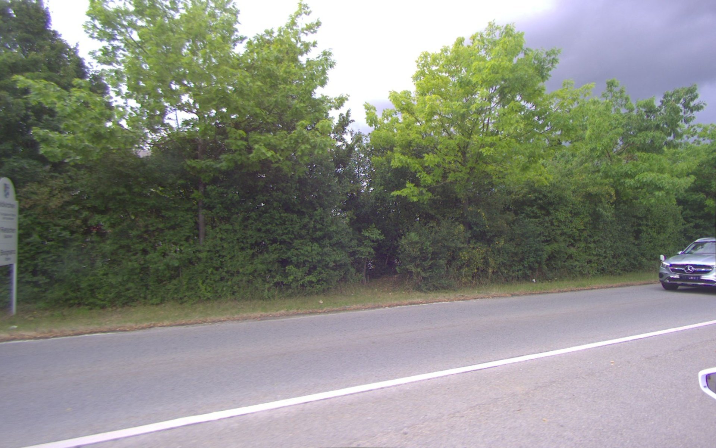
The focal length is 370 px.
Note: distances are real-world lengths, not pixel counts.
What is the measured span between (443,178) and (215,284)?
855 cm

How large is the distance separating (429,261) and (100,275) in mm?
8749

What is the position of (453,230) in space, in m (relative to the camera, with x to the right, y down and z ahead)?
(2.95, 0.13, 11.72)

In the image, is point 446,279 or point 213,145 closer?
point 213,145

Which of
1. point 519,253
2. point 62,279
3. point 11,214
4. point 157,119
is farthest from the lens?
point 519,253

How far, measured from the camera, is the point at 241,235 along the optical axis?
950cm

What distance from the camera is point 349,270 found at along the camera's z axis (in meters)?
11.2

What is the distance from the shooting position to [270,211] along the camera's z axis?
374 inches

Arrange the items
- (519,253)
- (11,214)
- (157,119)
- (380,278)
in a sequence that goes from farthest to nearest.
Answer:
(519,253) > (380,278) > (157,119) > (11,214)

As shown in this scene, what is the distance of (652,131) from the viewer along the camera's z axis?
15.1 m

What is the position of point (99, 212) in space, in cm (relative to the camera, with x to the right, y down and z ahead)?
(-598, -31, 841)

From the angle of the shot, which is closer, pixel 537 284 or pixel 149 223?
pixel 149 223

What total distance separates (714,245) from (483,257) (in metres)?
7.65

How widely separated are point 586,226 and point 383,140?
31.3ft

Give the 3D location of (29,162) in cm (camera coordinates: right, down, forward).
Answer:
(-710, -132, 787)

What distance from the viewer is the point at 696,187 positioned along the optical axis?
77.7 ft

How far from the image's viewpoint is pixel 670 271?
11.5 m

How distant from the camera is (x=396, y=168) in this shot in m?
12.3

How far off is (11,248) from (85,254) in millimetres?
1311

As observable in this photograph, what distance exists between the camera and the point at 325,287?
10.1 metres

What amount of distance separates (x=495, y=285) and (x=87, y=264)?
33.9ft

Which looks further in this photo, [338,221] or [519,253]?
[519,253]

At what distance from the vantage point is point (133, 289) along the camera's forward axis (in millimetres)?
8513
